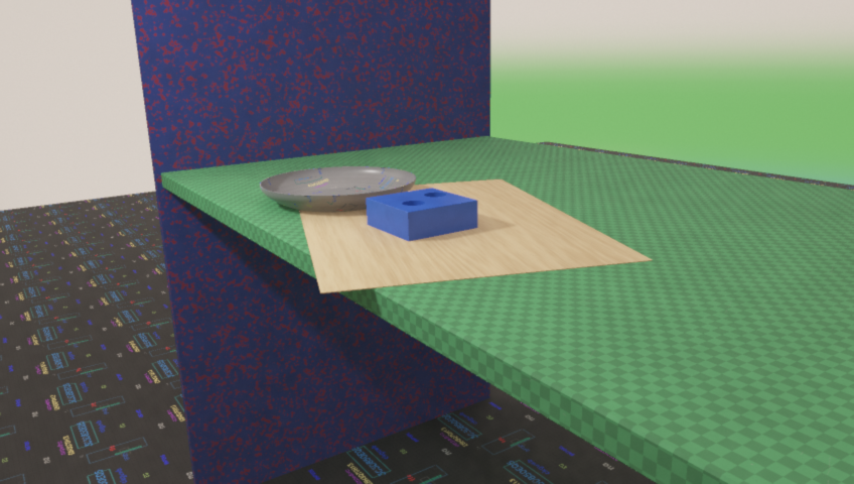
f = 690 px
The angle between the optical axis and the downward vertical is 74 deg.
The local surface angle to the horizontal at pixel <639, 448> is 90 deg.
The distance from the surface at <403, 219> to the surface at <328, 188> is 35 centimeters.
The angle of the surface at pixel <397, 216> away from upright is 0 deg.
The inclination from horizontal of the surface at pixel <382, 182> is 33 deg.
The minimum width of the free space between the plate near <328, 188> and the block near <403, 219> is 4 centimeters.
